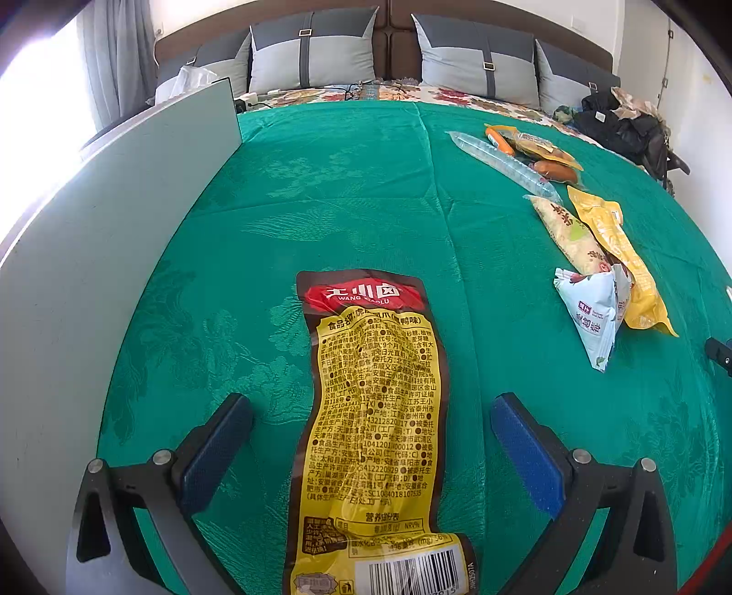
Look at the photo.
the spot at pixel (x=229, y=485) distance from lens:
9 cm
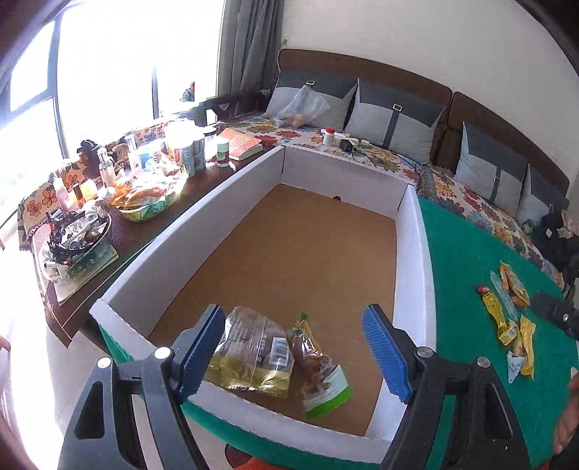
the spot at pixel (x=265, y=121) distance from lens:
128 cm
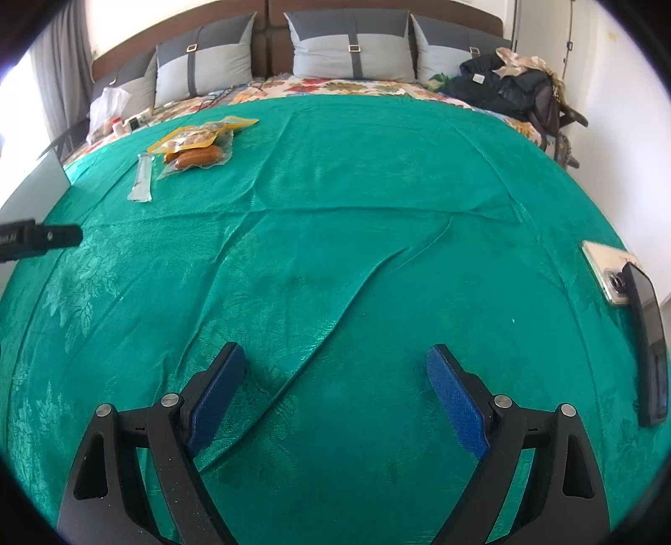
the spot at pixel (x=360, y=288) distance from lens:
14 cm
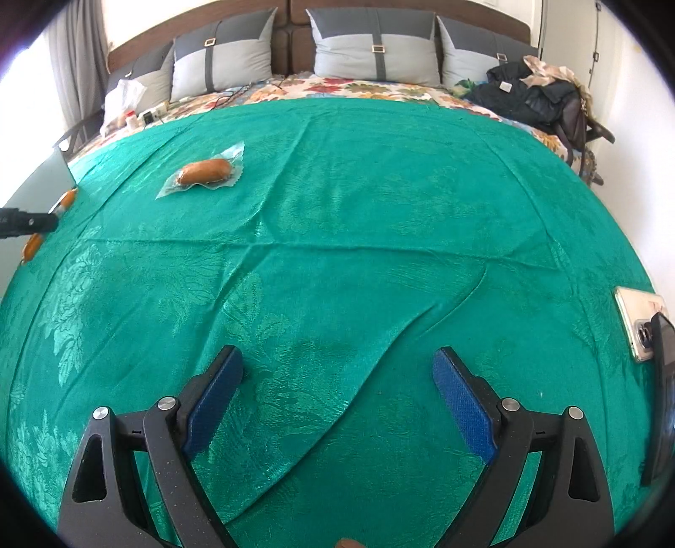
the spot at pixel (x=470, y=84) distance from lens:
73 cm
